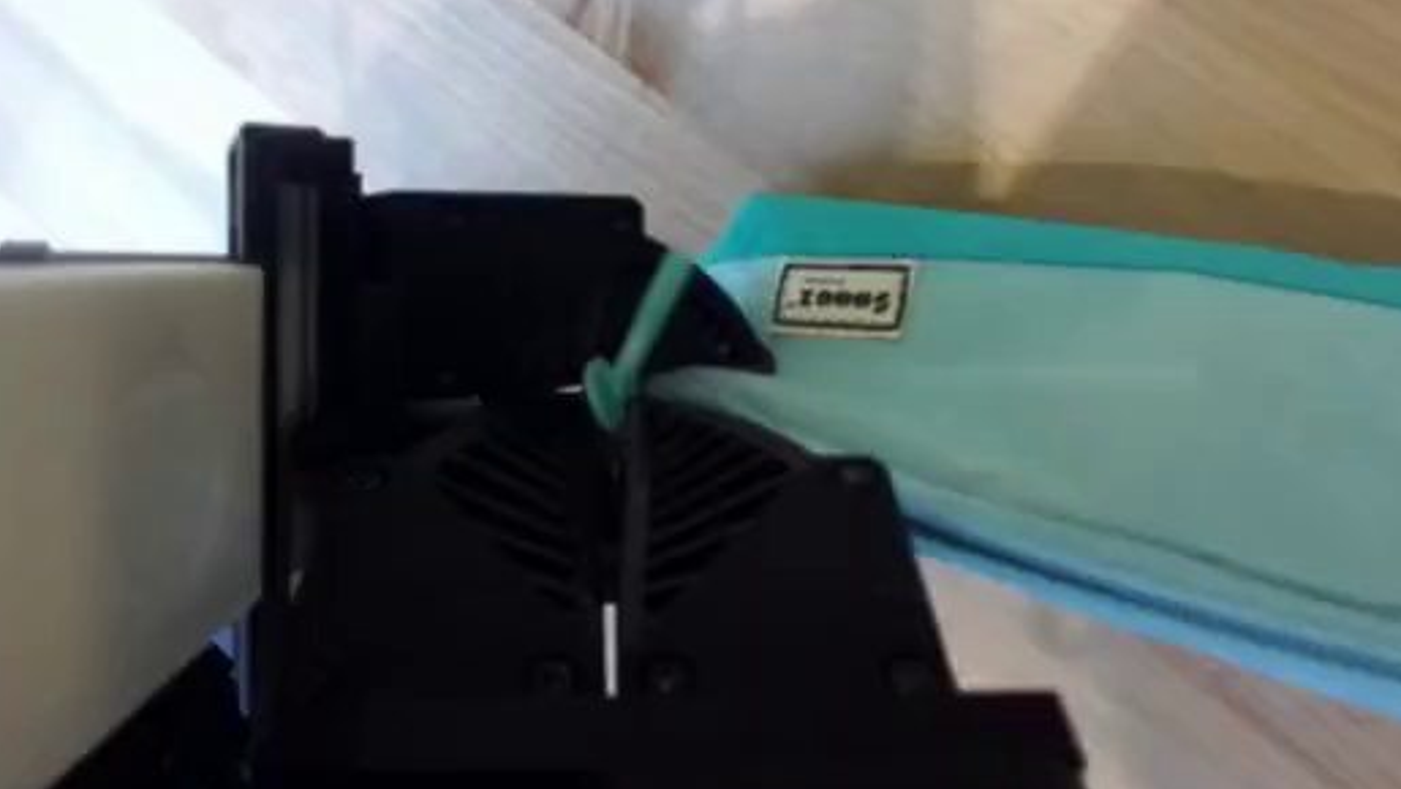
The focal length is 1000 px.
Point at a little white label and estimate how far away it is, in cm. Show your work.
Location: (839, 297)
Edges: (777, 296), (907, 301)
Apparent span = sqrt((907 - 777)^2 + (301 - 296)^2) = 130 px
Actual span: about 3.1 cm
Depth = focal length * actual span / apparent span = 1000 * 3.1 / 130 = 23.8 cm
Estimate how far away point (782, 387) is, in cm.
23.3
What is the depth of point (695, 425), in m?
0.18
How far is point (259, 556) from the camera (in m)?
0.17
